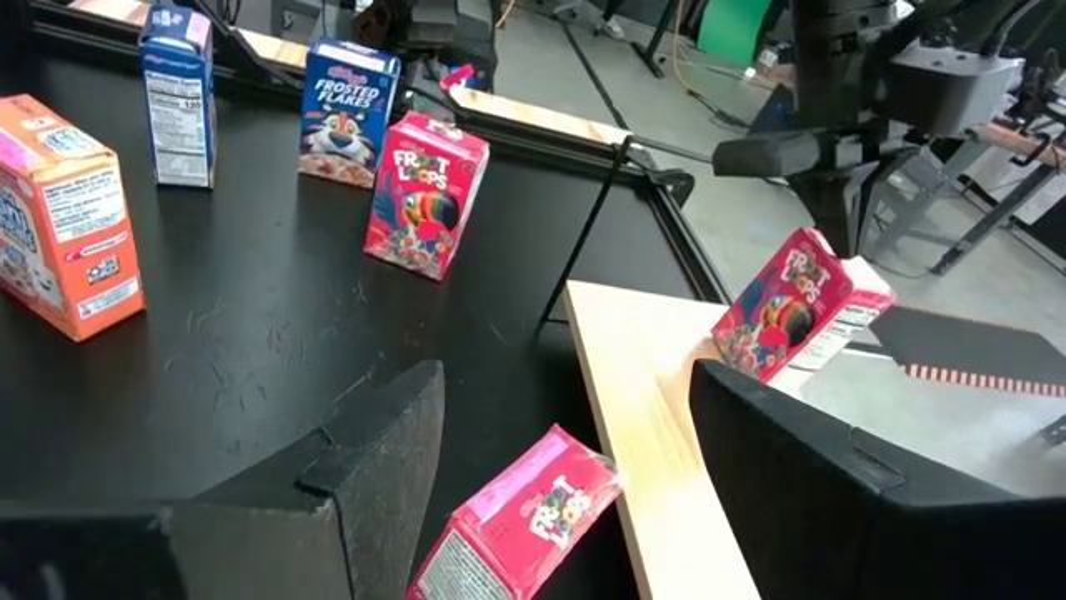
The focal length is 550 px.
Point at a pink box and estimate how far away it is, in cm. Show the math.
Pixel: (816, 297)
Edges: (756, 278), (840, 349)
Span in pixels = sqrt((840 - 756)^2 + (349 - 278)^2) = 110 px
Actual span ≈ 8.0 cm
Depth = focal length * actual span / span in pixels = 550 * 8.0 / 110 = 40.0 cm
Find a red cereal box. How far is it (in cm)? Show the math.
Pixel: (517, 527)
Edges: (472, 499), (554, 568)
Span in pixels = sqrt((554 - 472)^2 + (568 - 499)^2) = 107 px
Actual span ≈ 3.9 cm
Depth = focal length * actual span / span in pixels = 550 * 3.9 / 107 = 20.0 cm
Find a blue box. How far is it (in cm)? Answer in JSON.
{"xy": [353, 74], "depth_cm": 46.7}
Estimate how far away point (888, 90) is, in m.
0.316
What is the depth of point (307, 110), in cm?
48.6
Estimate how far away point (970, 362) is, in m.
2.544
